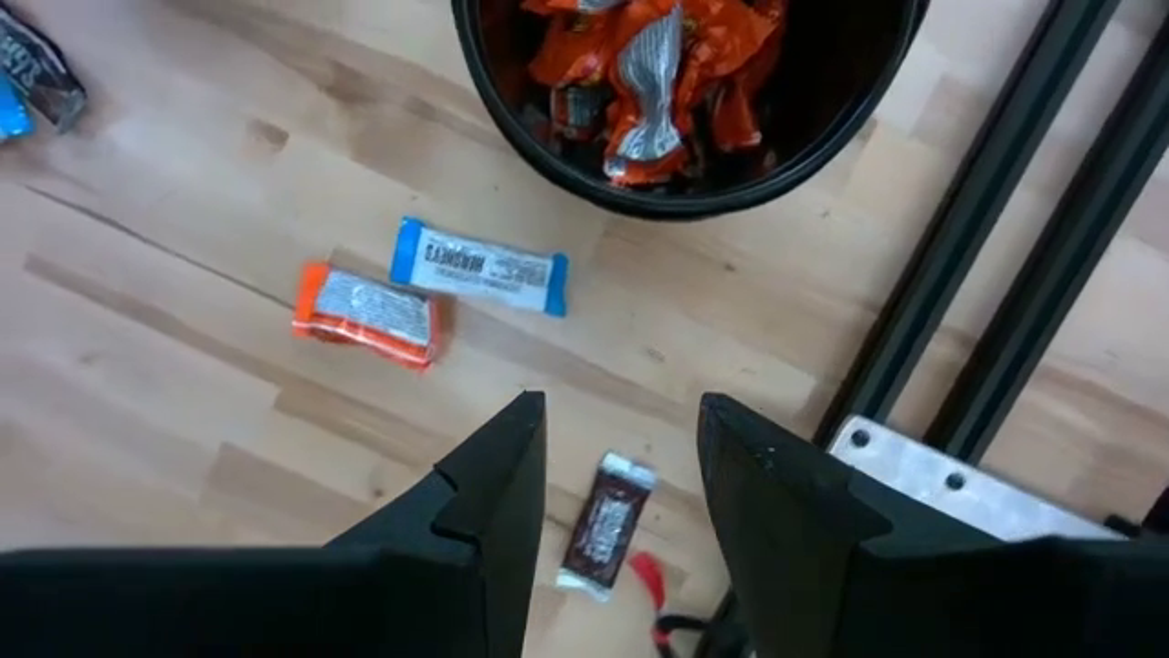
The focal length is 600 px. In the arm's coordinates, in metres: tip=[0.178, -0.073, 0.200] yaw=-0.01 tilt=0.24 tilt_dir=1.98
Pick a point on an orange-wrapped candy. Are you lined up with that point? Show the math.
Orange-wrapped candy: at (737, 130)
Going straight down, the gripper lands at: (640, 304)
Gap right in the picture ≈ 0.040 m
Gap up in the picture ≈ 0.081 m
Picture right, in the arm's axes = (cos(yaw), sin(yaw)) = (cos(-0.01), sin(-0.01)) = (1.000, -0.010)
Picture up, in the arm's axes = (-sin(yaw), cos(yaw)) = (0.010, 1.000)
Move = gap right × picture right + gap up × picture up = 0.040 × (1.000, -0.010) + 0.081 × (0.010, 1.000) = (0.041, 0.081) m
Goal = tip + move = (0.178, -0.073) + (0.041, 0.081) = (0.219, 0.008) m
Distance to move = √(0.041² + 0.081²) = 0.091 m
Lined up (within 0.02 m)? 0.091 ≥ 0.02, so no
